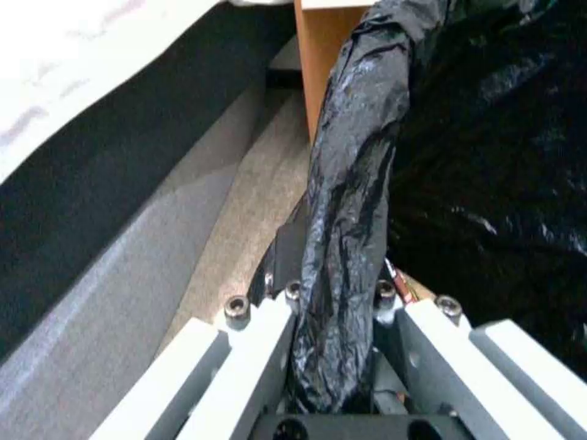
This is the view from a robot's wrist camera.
1. Need the camera-distance difference: the spot at pixel <267, 96> minus the spot at pixel <505, 148>. (in cm)
79.3 centimeters.
2. Need the camera-distance difference: the spot at pixel <262, 46> minus the spot at pixel <168, 368>. (in cm)
53.2 centimeters.
3. Need the camera-distance difference: the spot at pixel <36, 172> minus the spot at pixel <557, 181>. (in cm)
9.6 centimeters.
4. Report the point-to-point distance between the spot at pixel <262, 46> and the spot at pixel <267, 96>. (in cm)
38.1 centimeters.
5. Camera distance of the spot at pixel <546, 302>, in cm?
20.2 centimeters.
6. distance the spot at pixel <168, 368> and the spot at pixel <557, 181>
(in cm)
23.0 centimeters.
7. How far apart, point to point, are the spot at pixel <36, 172> and the spot at pixel <546, 302>, in cm?
43.2 centimeters.
